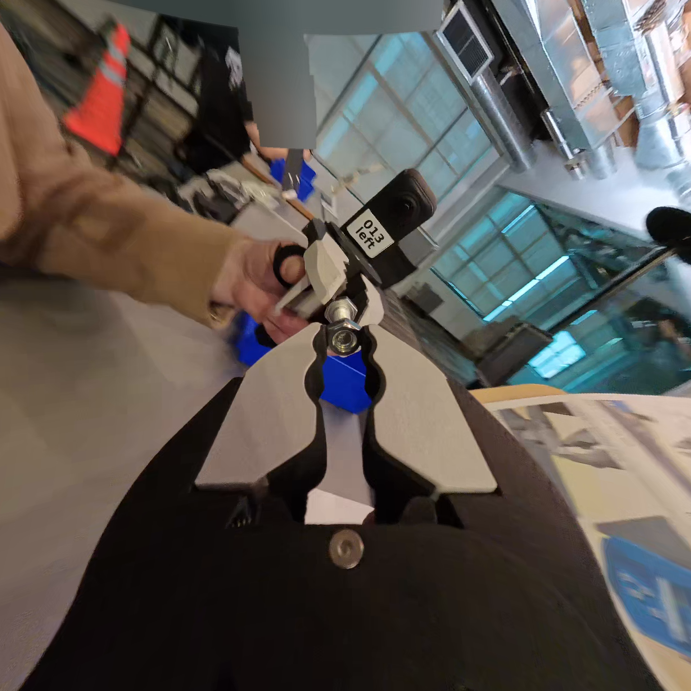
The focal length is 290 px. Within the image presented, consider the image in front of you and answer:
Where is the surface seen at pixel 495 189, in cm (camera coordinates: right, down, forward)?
(249.3, -260.7, 483.3)

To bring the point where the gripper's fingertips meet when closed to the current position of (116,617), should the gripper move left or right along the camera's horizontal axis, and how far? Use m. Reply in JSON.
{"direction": "left", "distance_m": 0.034}

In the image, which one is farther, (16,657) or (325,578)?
(16,657)

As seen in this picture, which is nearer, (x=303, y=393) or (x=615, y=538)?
(x=303, y=393)

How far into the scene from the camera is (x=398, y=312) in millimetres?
4909

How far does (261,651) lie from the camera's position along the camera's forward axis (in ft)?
0.130

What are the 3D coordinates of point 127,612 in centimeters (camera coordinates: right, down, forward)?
(-3.2, 4.0, 4.3)

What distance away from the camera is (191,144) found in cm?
193.3

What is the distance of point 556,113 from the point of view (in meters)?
2.943

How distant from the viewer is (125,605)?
0.144ft

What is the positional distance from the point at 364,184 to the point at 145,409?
538.8 cm

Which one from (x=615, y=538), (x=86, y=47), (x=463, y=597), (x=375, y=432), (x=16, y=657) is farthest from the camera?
(x=86, y=47)

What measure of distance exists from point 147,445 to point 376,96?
17.891 feet

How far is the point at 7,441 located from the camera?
233mm

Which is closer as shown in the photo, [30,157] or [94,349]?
[30,157]

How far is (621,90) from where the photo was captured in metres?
2.284

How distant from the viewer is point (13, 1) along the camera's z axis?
8.622 feet

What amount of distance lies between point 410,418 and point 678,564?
0.328m

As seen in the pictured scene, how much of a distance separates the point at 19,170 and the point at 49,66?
11.932 ft

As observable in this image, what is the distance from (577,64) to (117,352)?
4011mm

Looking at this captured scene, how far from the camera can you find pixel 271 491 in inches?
2.54

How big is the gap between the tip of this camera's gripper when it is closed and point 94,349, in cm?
33.8

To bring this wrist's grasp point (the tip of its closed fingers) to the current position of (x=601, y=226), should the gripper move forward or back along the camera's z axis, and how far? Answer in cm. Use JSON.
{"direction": "forward", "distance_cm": 369.7}

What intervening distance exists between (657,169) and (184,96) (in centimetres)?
531.0

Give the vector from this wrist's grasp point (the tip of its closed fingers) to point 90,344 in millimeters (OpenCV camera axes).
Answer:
(-290, 6, 184)

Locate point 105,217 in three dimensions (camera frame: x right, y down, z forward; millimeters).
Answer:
(-231, -124, 279)

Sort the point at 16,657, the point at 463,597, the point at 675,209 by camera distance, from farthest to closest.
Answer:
the point at 675,209 > the point at 16,657 > the point at 463,597
